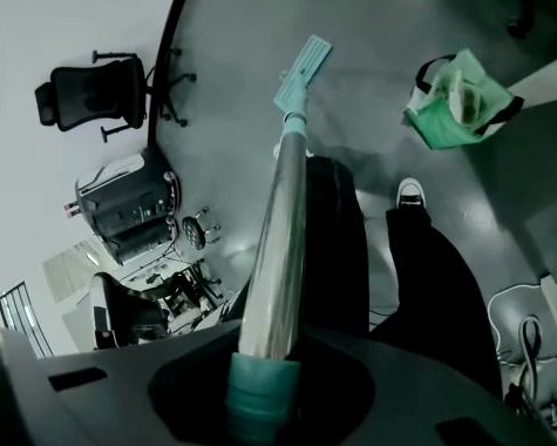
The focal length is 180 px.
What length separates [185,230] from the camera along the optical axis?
159.7 centimetres

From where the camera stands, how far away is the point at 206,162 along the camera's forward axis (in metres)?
1.323

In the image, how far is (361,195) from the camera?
0.726 meters

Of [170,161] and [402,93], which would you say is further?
[170,161]

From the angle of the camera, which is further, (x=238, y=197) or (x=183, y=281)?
(x=183, y=281)

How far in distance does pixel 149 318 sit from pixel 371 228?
0.832m

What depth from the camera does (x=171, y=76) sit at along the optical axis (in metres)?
1.163

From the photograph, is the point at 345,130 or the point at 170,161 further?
the point at 170,161

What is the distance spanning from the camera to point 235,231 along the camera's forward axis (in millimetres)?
1453

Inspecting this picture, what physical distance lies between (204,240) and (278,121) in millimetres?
1190

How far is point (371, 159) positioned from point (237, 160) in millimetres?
796

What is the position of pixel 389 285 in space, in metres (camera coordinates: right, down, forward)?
(0.566, 0.311, 0.787)

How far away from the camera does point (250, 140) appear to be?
977 millimetres

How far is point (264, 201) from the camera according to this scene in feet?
3.626

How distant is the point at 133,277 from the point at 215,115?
2455mm

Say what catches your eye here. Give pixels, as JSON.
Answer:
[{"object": "handle", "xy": [277, 244]}, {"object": "teal sleeve", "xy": [252, 398]}, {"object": "container", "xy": [457, 105]}]

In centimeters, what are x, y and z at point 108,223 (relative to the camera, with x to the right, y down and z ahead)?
(-170.5, -1.2, 134.7)

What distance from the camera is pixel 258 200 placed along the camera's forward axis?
1.128 meters
